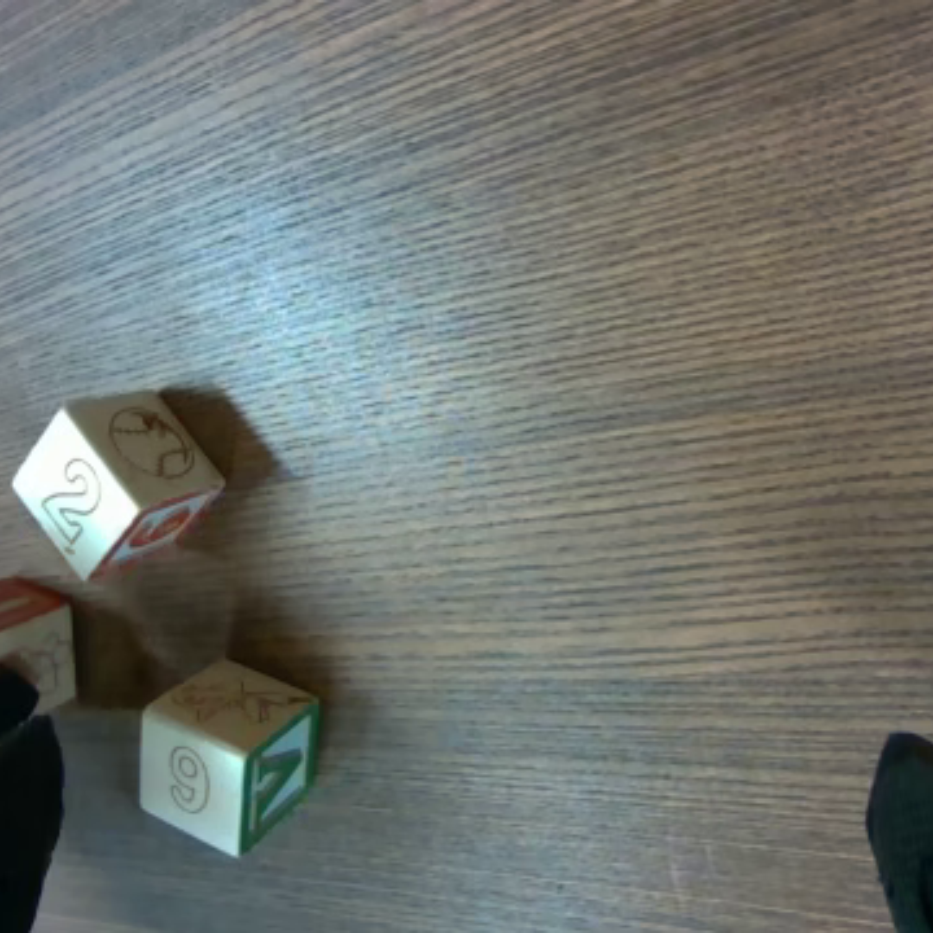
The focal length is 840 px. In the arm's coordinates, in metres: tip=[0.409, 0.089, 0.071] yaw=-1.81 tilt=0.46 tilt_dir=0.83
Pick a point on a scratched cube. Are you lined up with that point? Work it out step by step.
Scratched cube: pixel (229, 729)
Where the gripper would land: (628, 561)
Offset right in the picture ≈ -0.085 m
Offset up in the picture ≈ -0.045 m
Picture right, in the arm's axes = (cos(yaw), sin(yaw)) = (cos(-1.81), sin(-1.81)) = (-0.237, -0.972)
Picture up, in the arm's axes = (-sin(yaw), cos(yaw)) = (0.972, -0.237)
Move = offset right * picture right + offset up * picture up = -0.085 * (-0.237, -0.972) + (-0.045) * (0.972, -0.237) = (-0.024, 0.093) m
Target = tip + move = (0.409, 0.089) + (-0.024, 0.093) = (0.385, 0.182) m
Distance to move = sqrt((-0.024)^2 + 0.093^2) = 0.096 m
Lined up (within 0.02 m)? 0.096 >= 0.02, so no
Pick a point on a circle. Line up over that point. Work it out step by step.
Circle: pixel (149, 439)
Where the gripper would land: (628, 561)
Offset right in the picture ≈ -0.110 m
Offset up in the picture ≈ 0.018 m
Picture right, in the arm's axes = (cos(yaw), sin(yaw)) = (cos(-1.81), sin(-1.81)) = (-0.237, -0.972)
Picture up, in the arm's axes = (-sin(yaw), cos(yaw)) = (0.972, -0.237)
Move = offset right * picture right + offset up * picture up = -0.110 * (-0.237, -0.972) + 0.018 * (0.972, -0.237) = (0.044, 0.103) m
Target = tip + move = (0.409, 0.089) + (0.044, 0.103) = (0.453, 0.192) m
Distance to move = sqrt(0.044^2 + 0.103^2) = 0.112 m
Already lined up (within 0.02 m)? 0.112 >= 0.02, so no
